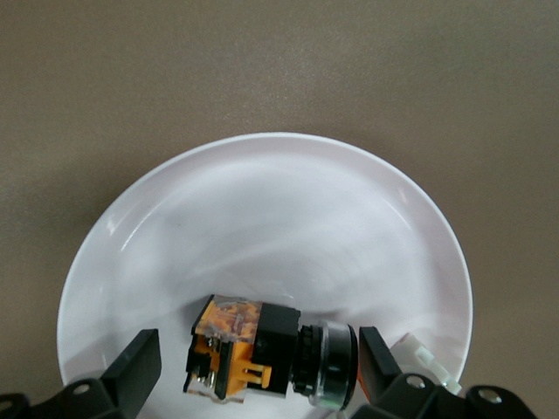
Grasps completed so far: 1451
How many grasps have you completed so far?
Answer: I have completed 1451 grasps so far.
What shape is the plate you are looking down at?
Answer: The plate is round.
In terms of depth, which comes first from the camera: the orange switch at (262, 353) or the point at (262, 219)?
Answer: The orange switch.
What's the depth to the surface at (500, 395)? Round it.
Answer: 9 cm.
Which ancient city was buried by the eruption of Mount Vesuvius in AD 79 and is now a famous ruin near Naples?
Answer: Pompeii
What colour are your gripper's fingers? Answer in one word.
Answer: Black
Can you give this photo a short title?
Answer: Electrical switch on a white plate
